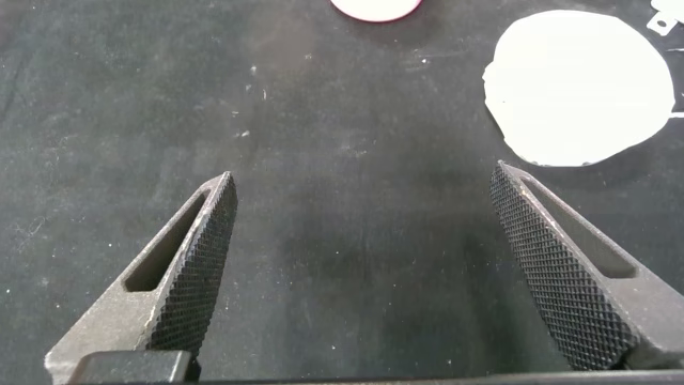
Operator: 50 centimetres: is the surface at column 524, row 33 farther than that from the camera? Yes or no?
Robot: no
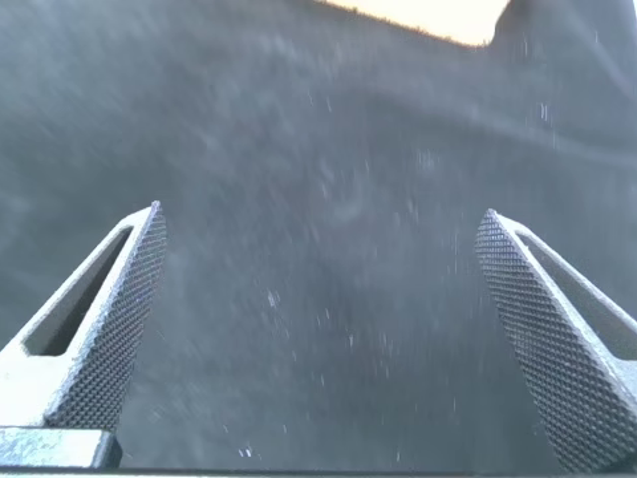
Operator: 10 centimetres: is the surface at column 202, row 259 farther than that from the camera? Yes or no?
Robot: yes
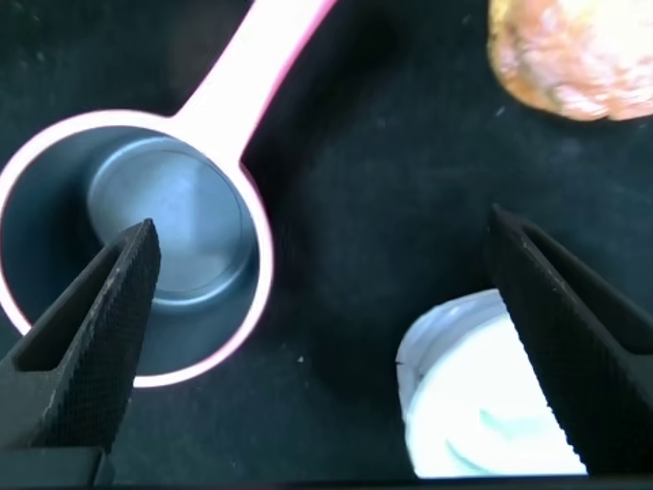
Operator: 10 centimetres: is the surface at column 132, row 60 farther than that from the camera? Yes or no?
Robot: yes
